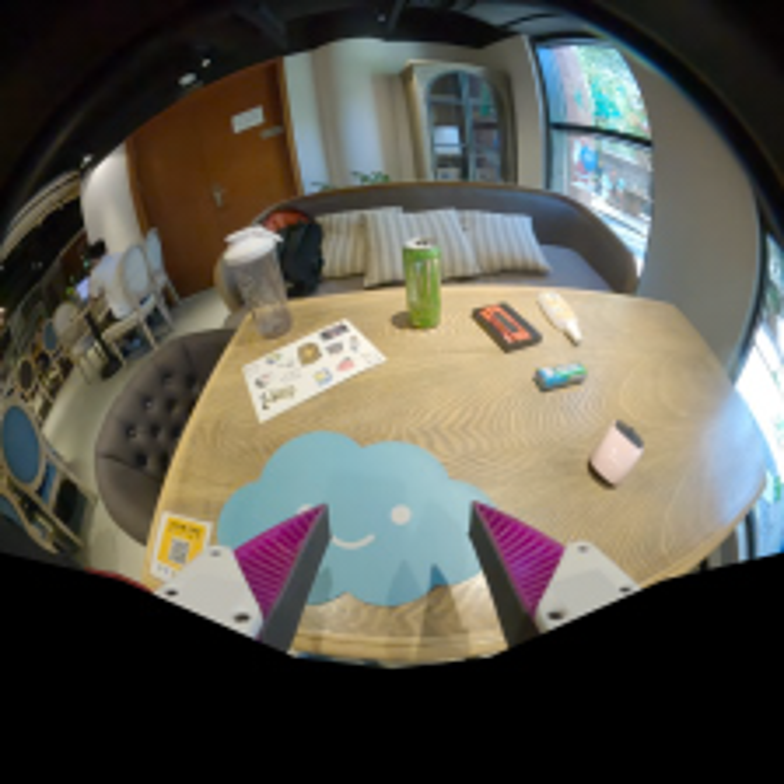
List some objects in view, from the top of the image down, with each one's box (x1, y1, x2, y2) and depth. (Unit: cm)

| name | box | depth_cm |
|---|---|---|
| striped pillow | [315, 206, 402, 276] | 129.5 |
| striped pillow | [364, 210, 483, 287] | 117.9 |
| striped pillow | [458, 210, 550, 273] | 114.0 |
| black backpack | [276, 220, 326, 298] | 117.5 |
| clear plastic pitcher | [224, 228, 290, 340] | 43.2 |
| green can | [402, 238, 441, 329] | 43.9 |
| white bottle | [539, 290, 581, 343] | 51.9 |
| black and red box | [472, 301, 542, 354] | 49.8 |
| sticker sheet | [242, 318, 385, 420] | 51.0 |
| blue-green cylindrical battery | [536, 364, 588, 392] | 39.4 |
| blue cloud-shaped placemat | [217, 430, 494, 606] | 29.8 |
| yellow QR code card | [150, 511, 214, 581] | 28.8 |

